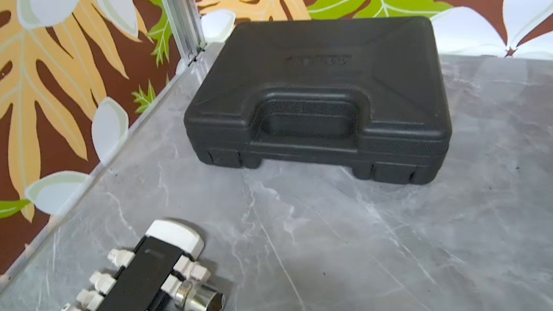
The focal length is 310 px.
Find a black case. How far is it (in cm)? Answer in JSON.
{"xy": [330, 90], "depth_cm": 28.3}
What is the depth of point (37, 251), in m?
0.300
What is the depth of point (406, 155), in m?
0.255
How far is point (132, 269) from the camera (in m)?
0.253
